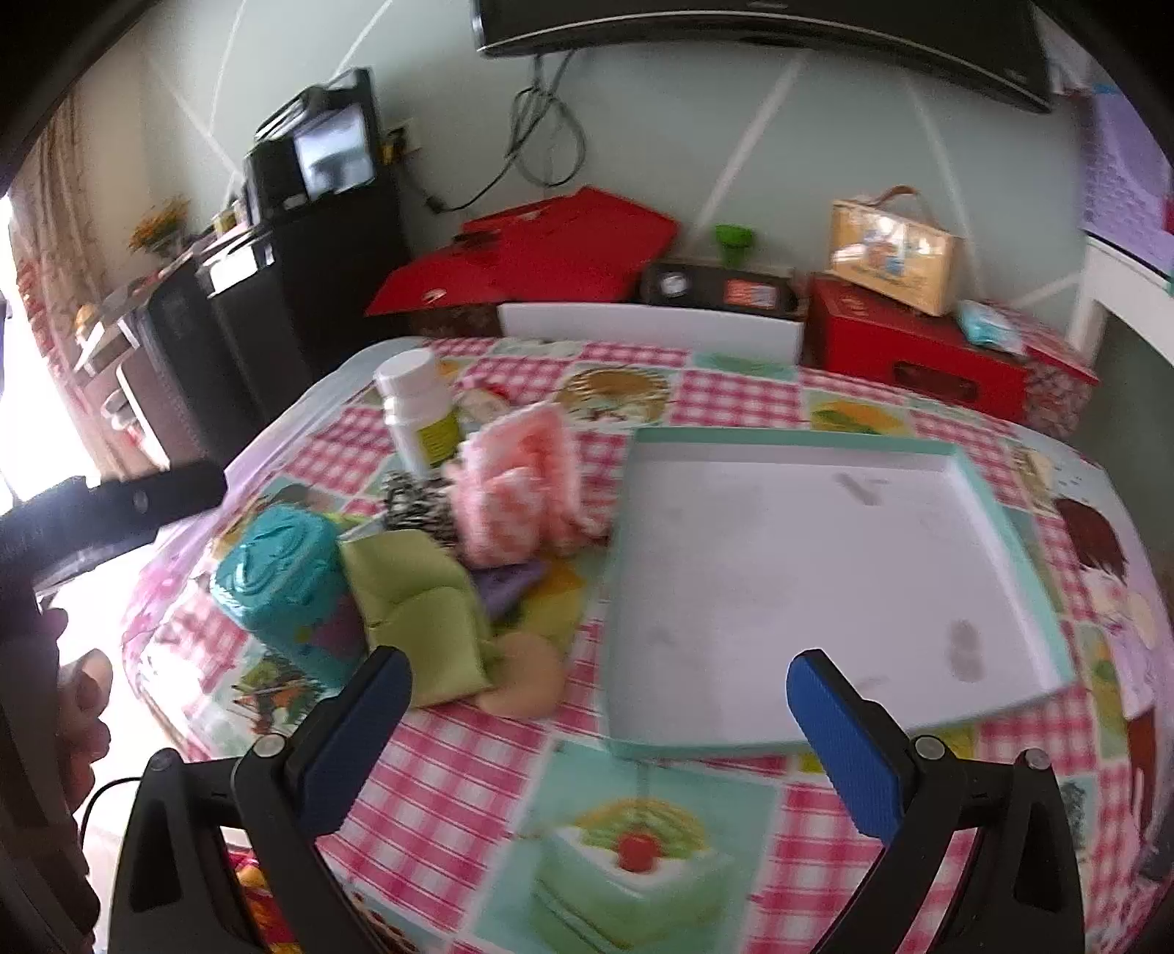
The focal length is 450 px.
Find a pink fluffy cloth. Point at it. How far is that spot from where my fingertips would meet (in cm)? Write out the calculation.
Where the fingertips would meet: pixel (598, 641), depth ≈ 12.9 cm
Pink fluffy cloth: pixel (515, 492), depth ≈ 22.9 cm
Forward = object depth − fingertip depth = 22.9 − 12.9 = 10.0 cm
Right of the fingertips ≈ -4.2 cm
Down from the fingertips ≈ -5.0 cm
Distance = √(forward² + right² + down²) = √(10.0² + (-4.2)² + (-5.0)²) = 11.9 cm
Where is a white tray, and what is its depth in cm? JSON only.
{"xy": [756, 548], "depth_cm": 28.1}
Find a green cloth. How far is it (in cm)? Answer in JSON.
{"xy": [417, 601], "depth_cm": 21.5}
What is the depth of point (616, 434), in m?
0.387
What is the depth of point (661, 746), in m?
0.175
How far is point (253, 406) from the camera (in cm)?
66.1
